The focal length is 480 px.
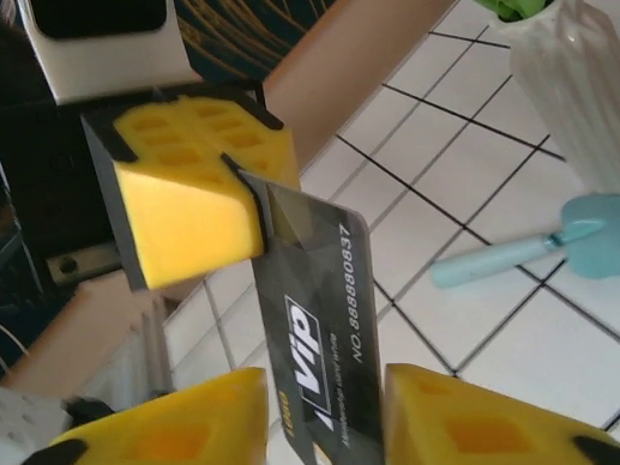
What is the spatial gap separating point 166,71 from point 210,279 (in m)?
0.58

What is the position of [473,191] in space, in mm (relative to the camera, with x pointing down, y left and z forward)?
(-41, -161, 464)

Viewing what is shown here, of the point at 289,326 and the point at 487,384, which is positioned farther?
the point at 487,384

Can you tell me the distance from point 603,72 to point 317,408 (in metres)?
0.28

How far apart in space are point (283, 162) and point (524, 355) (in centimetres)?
29.9

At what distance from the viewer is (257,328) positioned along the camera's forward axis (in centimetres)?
58.6

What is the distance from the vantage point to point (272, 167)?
0.399ft

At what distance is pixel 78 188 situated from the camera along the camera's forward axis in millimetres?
161

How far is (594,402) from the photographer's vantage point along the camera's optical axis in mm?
304

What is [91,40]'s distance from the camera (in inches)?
5.92

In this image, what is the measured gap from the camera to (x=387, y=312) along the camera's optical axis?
1.509 ft

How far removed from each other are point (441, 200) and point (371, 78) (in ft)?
1.01

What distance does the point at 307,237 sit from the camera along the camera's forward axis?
0.09m

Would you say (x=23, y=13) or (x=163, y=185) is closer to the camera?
(x=163, y=185)

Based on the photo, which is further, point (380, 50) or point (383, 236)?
point (380, 50)

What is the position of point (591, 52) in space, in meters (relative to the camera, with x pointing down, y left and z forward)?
(-0.105, -0.163, 0.266)

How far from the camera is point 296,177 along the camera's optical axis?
0.14 metres
